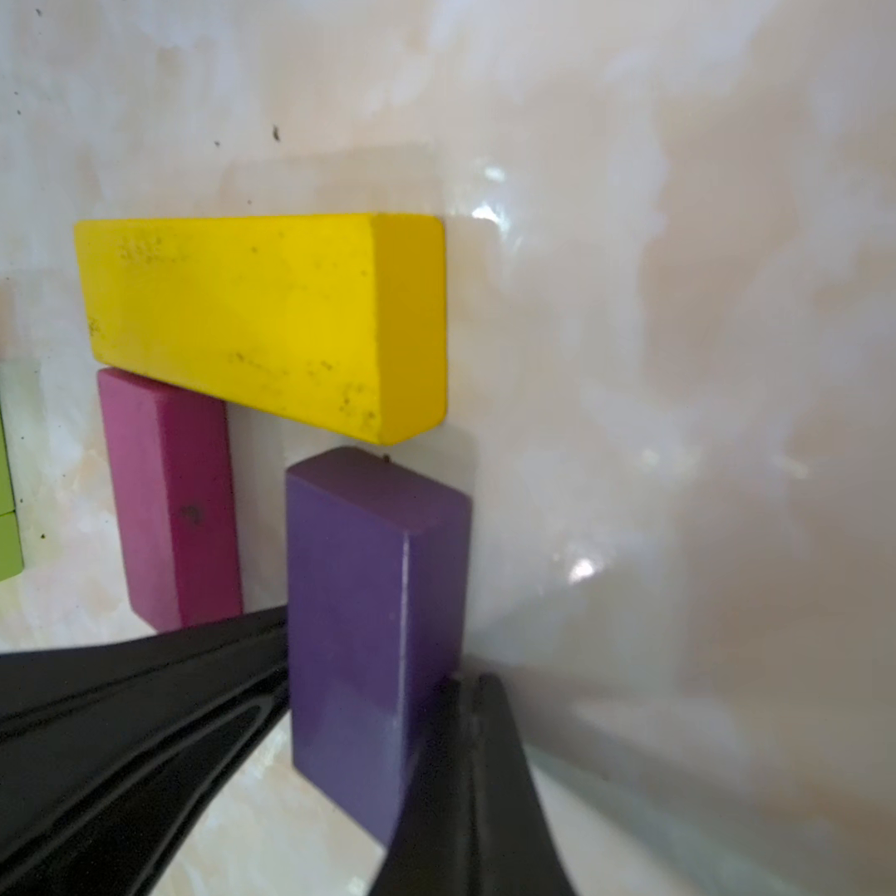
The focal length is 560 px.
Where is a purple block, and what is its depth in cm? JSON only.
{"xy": [380, 528], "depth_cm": 8.0}
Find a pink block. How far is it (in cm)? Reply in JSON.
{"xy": [164, 424], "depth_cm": 11.6}
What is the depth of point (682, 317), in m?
0.07
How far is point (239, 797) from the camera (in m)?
0.17
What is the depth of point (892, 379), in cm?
5.8
